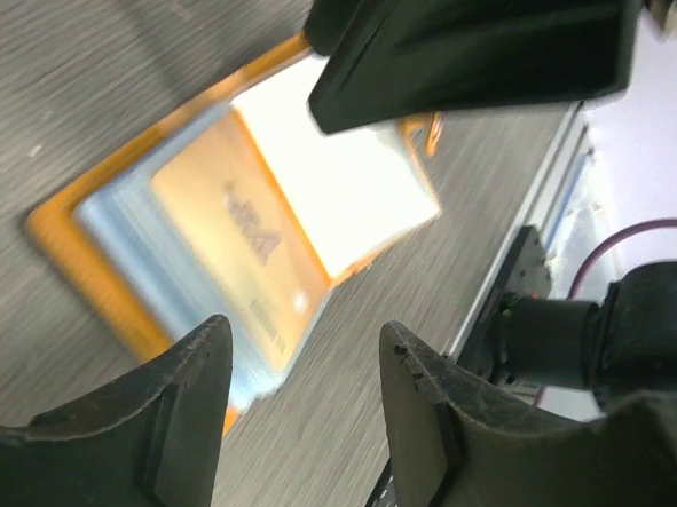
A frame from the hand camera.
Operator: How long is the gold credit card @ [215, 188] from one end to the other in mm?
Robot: Roughly 83 mm.
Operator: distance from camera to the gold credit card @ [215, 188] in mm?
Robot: 169 mm.
